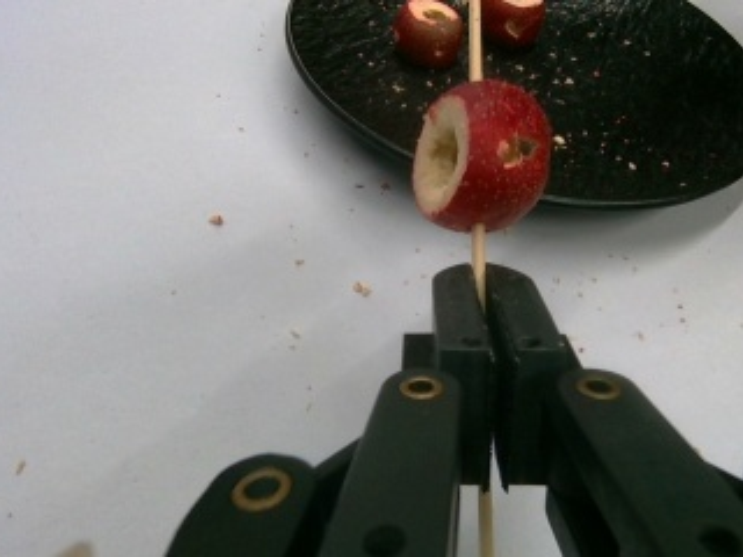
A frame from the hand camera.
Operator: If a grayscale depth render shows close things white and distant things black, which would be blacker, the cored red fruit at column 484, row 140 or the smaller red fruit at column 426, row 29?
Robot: The smaller red fruit
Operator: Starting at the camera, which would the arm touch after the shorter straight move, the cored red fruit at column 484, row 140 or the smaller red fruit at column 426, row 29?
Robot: The cored red fruit
